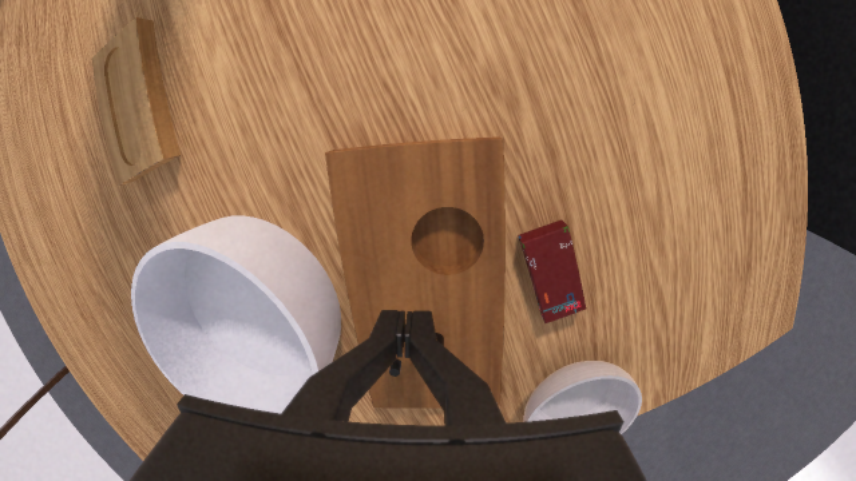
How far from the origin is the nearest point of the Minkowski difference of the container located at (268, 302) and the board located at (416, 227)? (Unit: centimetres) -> 1.0
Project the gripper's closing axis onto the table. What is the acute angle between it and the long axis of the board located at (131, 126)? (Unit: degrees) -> 75
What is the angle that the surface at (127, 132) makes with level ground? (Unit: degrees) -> 1
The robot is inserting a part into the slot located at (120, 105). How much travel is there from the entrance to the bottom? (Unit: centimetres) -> 0.4
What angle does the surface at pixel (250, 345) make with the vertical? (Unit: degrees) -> 90
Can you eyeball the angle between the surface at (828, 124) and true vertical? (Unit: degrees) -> 0
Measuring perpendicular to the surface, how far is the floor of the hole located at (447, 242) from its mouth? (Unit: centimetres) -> 1.2
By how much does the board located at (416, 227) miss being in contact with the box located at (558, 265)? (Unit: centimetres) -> 0.9
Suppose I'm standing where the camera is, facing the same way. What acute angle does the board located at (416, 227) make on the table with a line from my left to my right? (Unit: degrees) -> 86
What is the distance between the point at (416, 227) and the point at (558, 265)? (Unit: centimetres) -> 7.9
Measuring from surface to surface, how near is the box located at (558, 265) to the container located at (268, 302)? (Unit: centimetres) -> 11.0
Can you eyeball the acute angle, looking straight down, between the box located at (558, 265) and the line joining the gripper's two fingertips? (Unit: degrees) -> 68
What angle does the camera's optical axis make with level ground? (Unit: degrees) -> 70
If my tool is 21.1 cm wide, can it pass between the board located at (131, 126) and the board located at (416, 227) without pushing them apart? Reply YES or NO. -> NO
